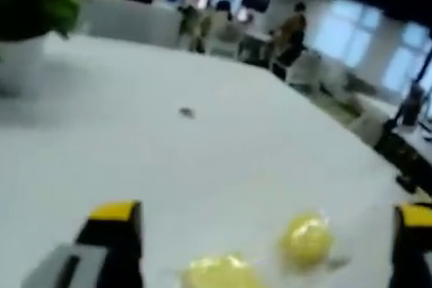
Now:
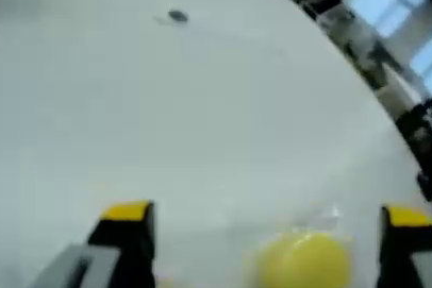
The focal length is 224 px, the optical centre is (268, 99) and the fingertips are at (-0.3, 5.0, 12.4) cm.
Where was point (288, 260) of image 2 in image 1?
[294, 233]
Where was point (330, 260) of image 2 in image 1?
[320, 231]
